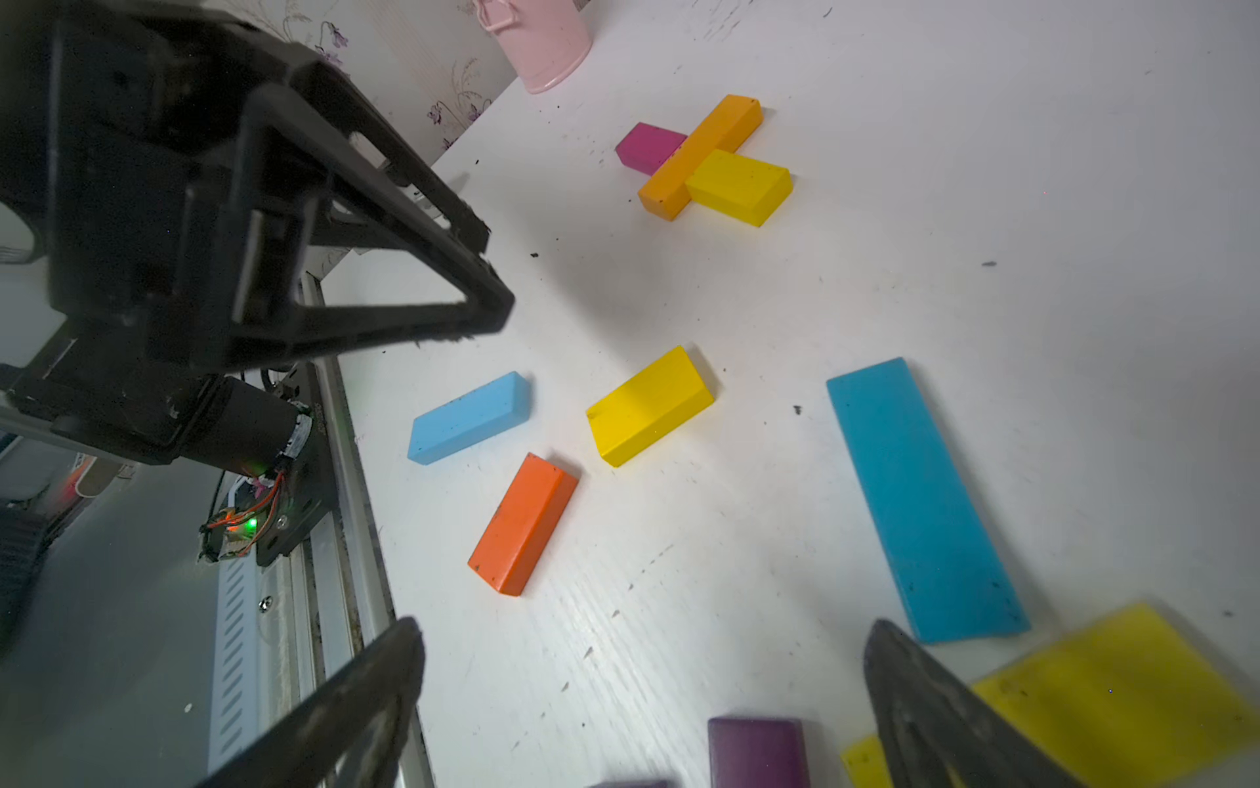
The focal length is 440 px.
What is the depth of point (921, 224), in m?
0.21
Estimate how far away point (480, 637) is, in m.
0.22
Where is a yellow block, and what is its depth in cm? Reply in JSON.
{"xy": [1119, 689], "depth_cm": 11.0}
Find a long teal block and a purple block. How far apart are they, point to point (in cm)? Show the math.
Long teal block: at (921, 498), depth ≈ 14.8 cm
Purple block: at (756, 752), depth ≈ 13.8 cm
Gap in the image plane ≈ 9.2 cm
Depth gap = 14.8 − 13.8 = 1.0 cm
Total distance = √(gap in the image plane² + depth gap²) = √(9.2² + 1.0²) = 9.3 cm
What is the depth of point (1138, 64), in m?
0.20
